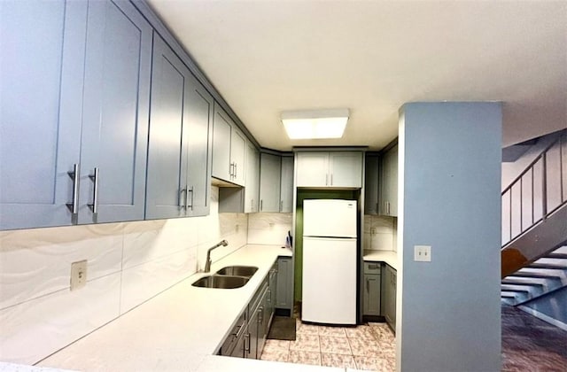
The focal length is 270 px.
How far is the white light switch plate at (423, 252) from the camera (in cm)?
205.5
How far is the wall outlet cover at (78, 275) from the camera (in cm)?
116.2
